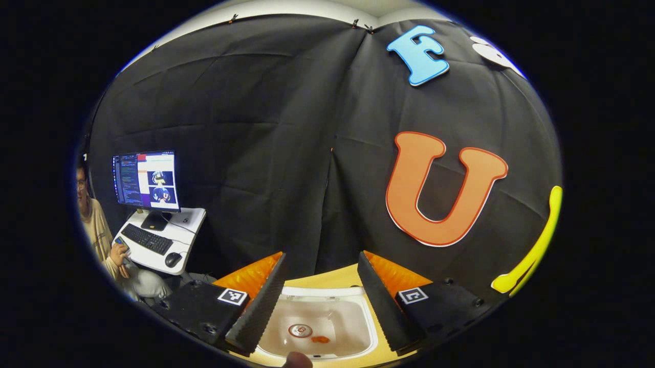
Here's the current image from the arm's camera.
how much further is the spot at (319,169) than the bin near (317,297) from the cam Answer: 0.406 m
For my depth test, please say which of the spot at (218,185) and the spot at (438,227) is the farther object. Answer: The spot at (218,185)
How far does the spot at (428,246) lie from the point of view of this shot? Answer: 0.331 m
Does the spot at (226,131) lie beyond 0.9 m of the camera? Answer: No
How far is the spot at (193,165) from where the picture was taken? Answer: 0.542 m
What's the straight distance from the spot at (319,169) over to the bin near (317,297)? Answer: 0.510 m
